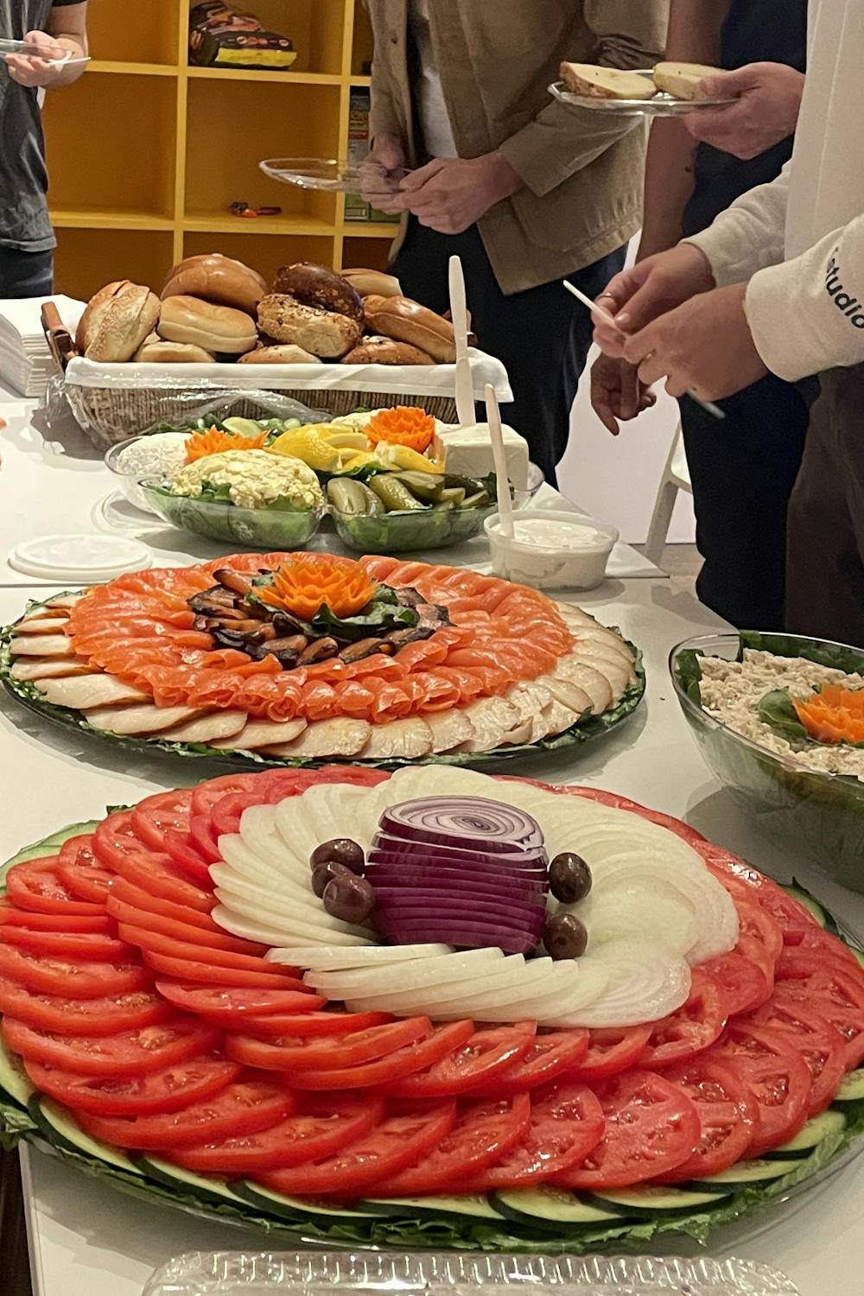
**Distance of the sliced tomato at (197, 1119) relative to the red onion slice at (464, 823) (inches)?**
6.9

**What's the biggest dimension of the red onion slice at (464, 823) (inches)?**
2.7

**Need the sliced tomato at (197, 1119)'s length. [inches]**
3.1

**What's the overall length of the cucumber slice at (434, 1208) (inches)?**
2.1

